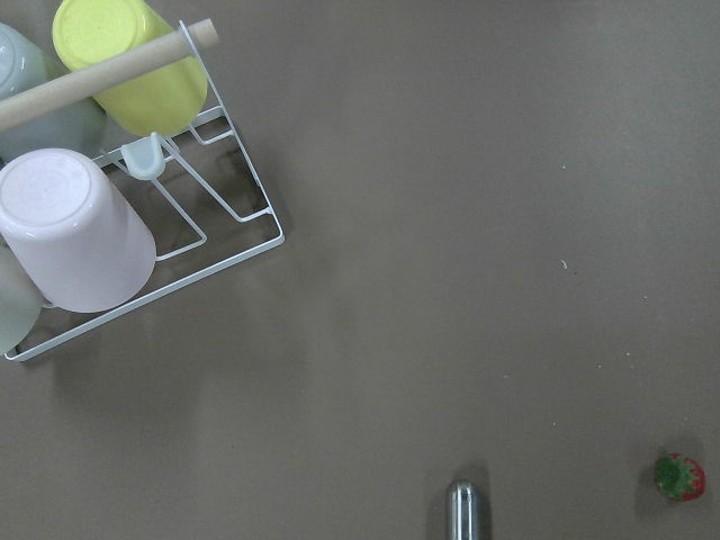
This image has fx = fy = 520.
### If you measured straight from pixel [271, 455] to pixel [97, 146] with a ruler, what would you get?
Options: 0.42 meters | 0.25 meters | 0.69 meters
0.25 meters

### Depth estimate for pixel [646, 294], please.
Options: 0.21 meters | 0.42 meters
0.42 meters

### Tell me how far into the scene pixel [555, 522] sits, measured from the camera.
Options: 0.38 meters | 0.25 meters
0.38 meters

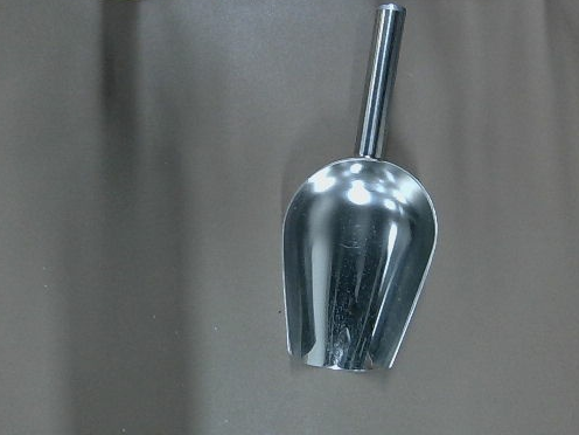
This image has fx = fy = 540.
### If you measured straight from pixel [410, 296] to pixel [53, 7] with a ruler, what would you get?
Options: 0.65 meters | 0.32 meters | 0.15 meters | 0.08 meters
0.32 meters

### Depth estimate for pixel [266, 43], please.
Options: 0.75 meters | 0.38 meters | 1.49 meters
0.38 meters

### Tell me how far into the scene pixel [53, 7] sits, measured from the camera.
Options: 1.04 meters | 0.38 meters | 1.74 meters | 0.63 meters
0.38 meters

